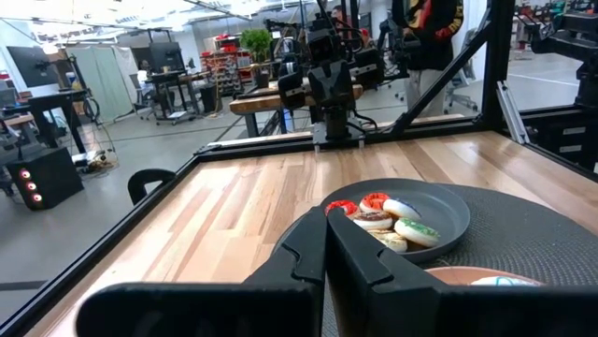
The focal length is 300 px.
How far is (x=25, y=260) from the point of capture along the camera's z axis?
83.35 inches

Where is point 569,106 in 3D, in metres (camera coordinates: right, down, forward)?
(0.639, -0.155, 0.713)

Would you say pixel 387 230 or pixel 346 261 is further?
pixel 387 230

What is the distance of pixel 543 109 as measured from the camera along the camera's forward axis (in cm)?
70.8

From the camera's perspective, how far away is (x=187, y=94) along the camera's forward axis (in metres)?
4.884

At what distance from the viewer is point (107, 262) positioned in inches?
16.80

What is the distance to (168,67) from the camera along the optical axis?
4.607 m

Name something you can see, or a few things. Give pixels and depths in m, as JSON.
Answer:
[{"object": "tiny donuts", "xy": [385, 218], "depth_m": 0.377}]

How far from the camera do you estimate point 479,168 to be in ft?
1.771

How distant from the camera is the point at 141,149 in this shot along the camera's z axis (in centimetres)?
378.3

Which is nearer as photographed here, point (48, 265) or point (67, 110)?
point (48, 265)

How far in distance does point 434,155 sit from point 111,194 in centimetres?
323.8

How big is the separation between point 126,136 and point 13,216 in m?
1.895

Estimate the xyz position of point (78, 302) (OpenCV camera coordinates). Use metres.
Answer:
(-0.264, 0.156, 0.355)

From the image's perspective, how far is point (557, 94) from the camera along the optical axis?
2.894m

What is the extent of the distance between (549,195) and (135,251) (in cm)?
60.6

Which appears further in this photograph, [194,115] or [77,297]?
[194,115]

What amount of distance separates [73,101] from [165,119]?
1396 millimetres
